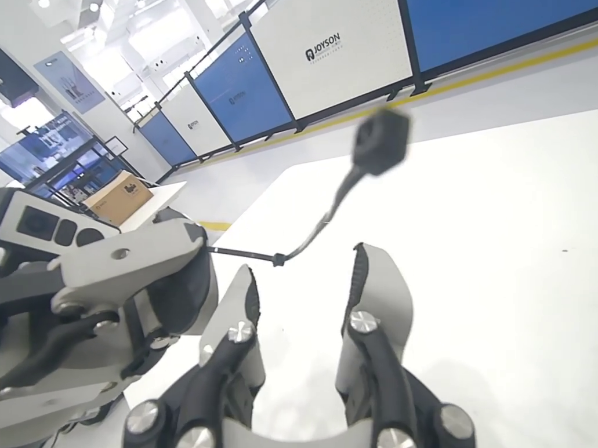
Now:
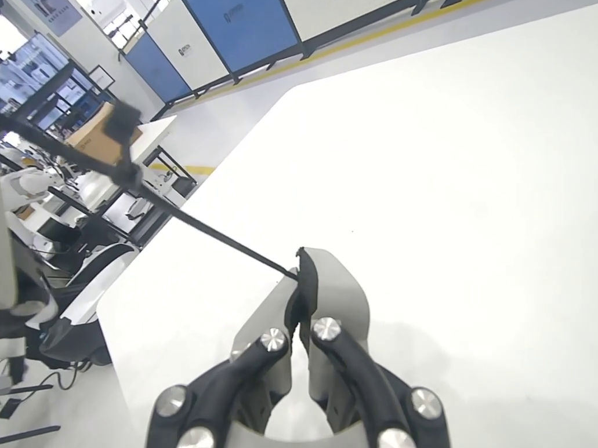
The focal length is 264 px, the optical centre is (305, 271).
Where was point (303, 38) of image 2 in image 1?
[296, 117]
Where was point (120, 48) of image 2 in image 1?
[135, 122]
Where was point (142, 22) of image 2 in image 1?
[158, 103]
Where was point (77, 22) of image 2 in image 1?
[100, 103]
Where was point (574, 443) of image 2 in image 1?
[504, 443]
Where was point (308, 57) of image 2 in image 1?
[301, 131]
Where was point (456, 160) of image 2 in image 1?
[418, 235]
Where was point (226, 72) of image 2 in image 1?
[229, 142]
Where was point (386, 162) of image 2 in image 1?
[367, 234]
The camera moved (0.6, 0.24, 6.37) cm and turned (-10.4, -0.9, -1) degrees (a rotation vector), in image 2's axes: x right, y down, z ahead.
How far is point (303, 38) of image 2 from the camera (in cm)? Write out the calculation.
Match in image 1: (296, 117)
Lens distortion: small
With the camera's turn undone = (296, 117) rotated by (10.4, 0.9, 1) degrees = (303, 44)
Shift in y = 44 - 38 = 6 px, too small to triangulate
Depth ≈ 241.9 cm
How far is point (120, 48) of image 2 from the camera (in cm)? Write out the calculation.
Match in image 1: (135, 122)
Lens distortion: small
With the camera's turn undone = (135, 122) rotated by (10.4, 0.9, 1) degrees = (122, 49)
Shift in x = 122 - 120 = 2 px, too small to triangulate
Depth ≈ 388.2 cm
